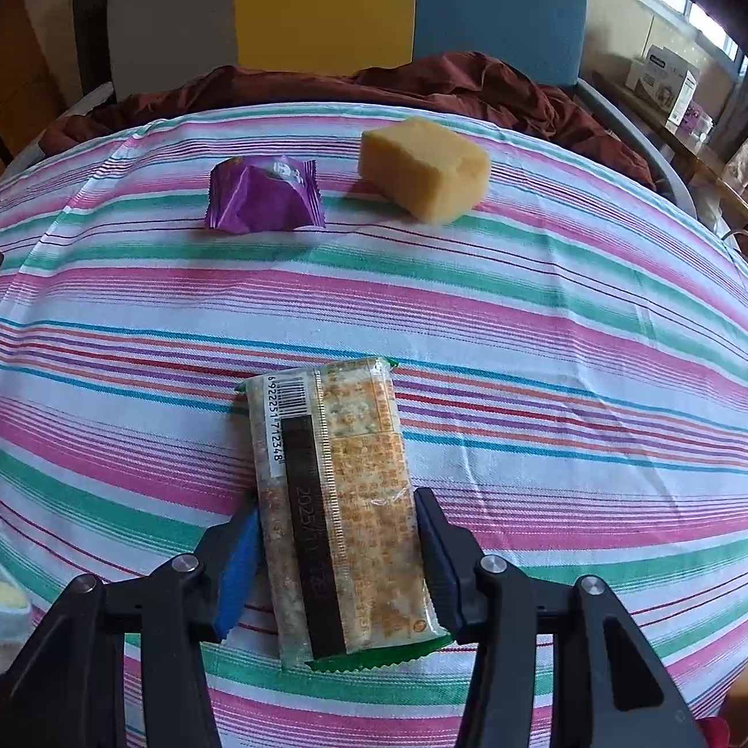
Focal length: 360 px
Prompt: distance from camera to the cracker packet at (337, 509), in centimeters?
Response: 10.3

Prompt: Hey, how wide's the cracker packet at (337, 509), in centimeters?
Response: 4.7

